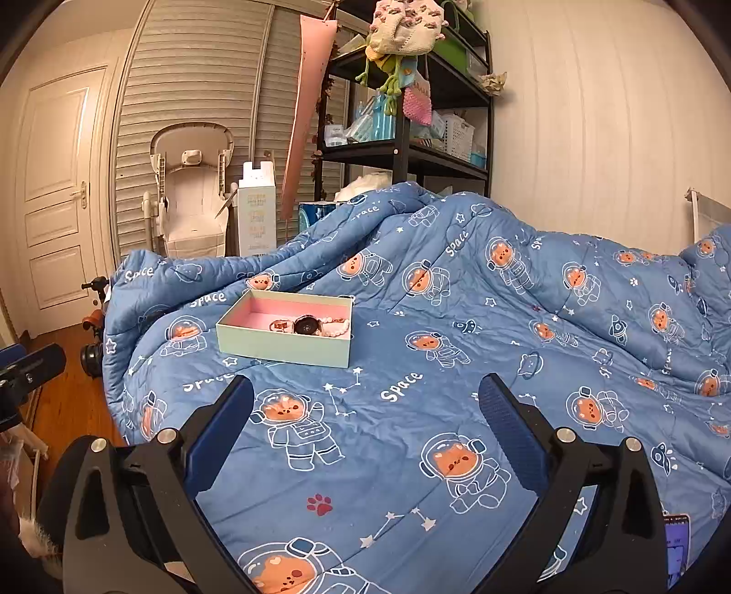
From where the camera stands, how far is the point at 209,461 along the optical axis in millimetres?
66

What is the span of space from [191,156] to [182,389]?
52.82 inches

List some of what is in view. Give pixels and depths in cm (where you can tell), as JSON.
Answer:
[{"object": "pale bead strand", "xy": [336, 329]}, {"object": "round dark watch", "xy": [305, 326], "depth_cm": 45.7}, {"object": "phone", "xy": [676, 548]}]

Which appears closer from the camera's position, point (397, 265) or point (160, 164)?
point (397, 265)

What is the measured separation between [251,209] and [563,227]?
1375 mm

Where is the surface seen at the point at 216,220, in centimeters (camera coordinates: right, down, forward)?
(-79.8, -39.7, 132.4)

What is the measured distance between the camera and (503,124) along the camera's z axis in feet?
3.973

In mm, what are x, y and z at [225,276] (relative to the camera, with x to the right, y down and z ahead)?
(-282, -37, 520)

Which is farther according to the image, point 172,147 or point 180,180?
point 180,180

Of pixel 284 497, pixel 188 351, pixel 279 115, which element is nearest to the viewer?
pixel 284 497

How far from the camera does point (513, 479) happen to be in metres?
0.207

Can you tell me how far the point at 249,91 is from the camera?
4.293 ft

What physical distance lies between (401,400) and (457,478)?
5.10 inches

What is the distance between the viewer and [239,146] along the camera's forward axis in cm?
141.3

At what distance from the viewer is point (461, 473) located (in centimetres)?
22.5

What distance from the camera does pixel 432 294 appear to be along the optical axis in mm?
578

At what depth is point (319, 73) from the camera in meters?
0.907

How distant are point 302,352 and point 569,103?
1.606 m
